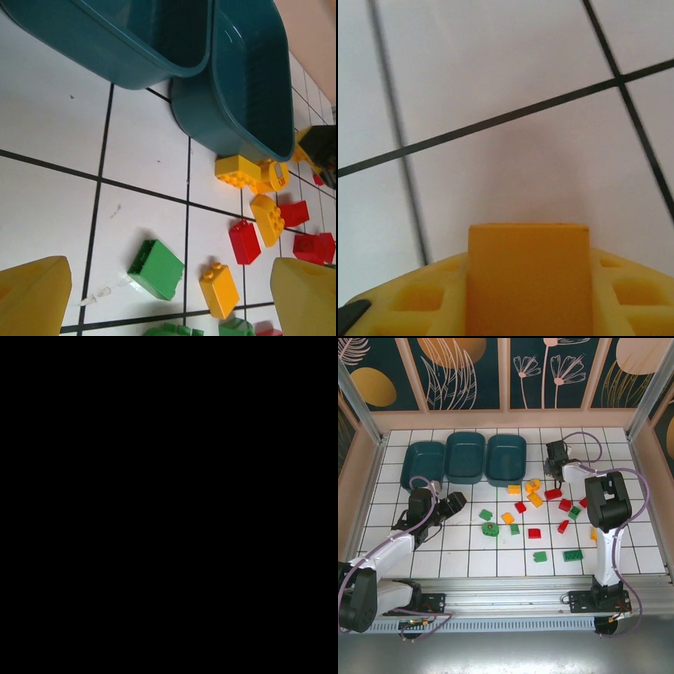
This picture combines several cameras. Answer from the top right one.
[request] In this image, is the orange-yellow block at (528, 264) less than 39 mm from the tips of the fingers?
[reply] yep
